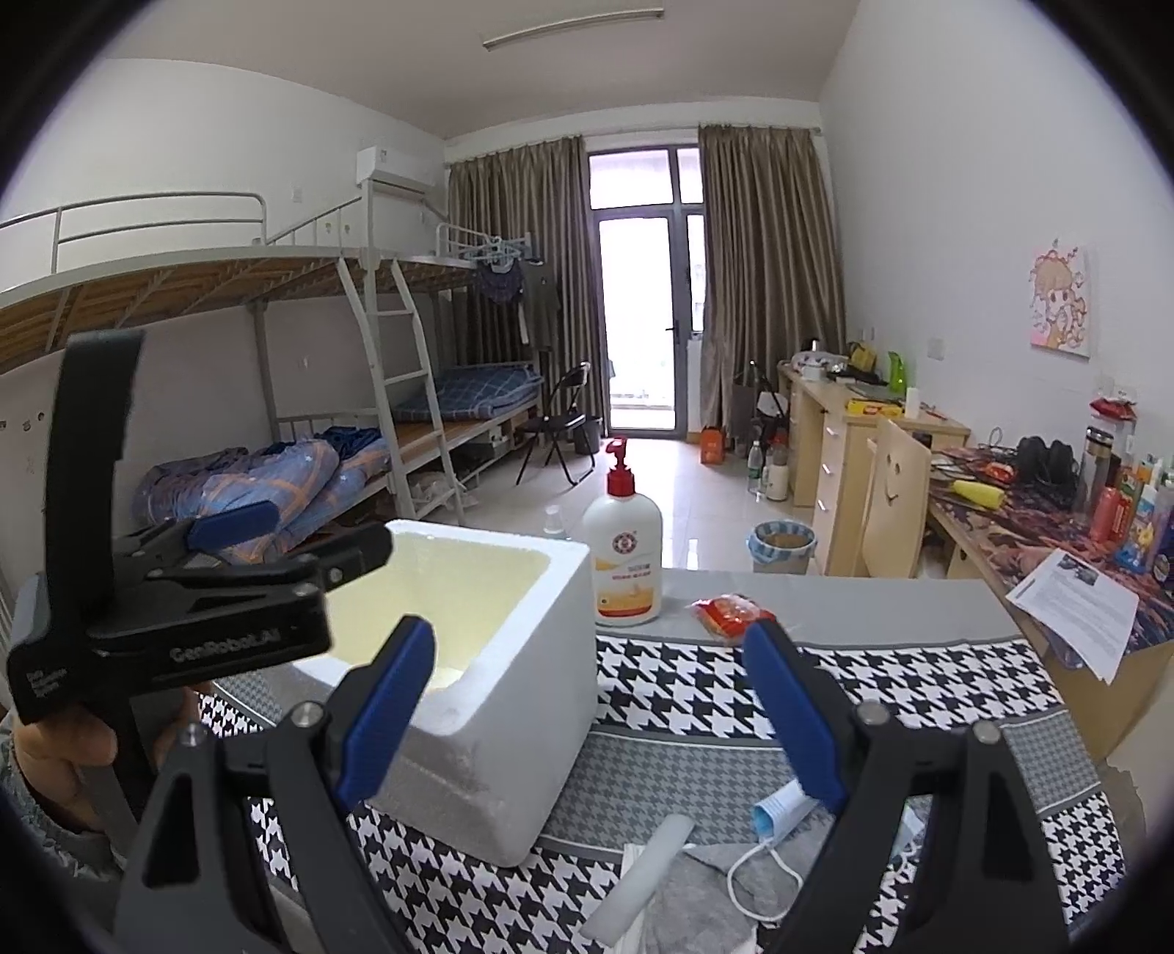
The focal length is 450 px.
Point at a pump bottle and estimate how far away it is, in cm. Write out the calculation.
Pixel: (624, 558)
Edge pixels: (585, 538), (663, 525)
Size in pixels = sqrt((663 - 585)**2 + (538 - 525)**2) = 79 px
Actual size ~ 7.6 cm
Distance from the camera = focal length * actual size / size in pixels = 450 * 7.6 / 79 = 43.3 cm
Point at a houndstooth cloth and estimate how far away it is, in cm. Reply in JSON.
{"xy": [661, 690], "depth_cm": 37.4}
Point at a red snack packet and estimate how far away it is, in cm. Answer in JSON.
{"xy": [731, 615], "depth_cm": 43.1}
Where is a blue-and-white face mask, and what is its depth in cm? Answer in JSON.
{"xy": [782, 808], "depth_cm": 20.4}
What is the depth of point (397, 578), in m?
0.333
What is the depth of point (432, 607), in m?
0.357
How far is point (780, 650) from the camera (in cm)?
9.8
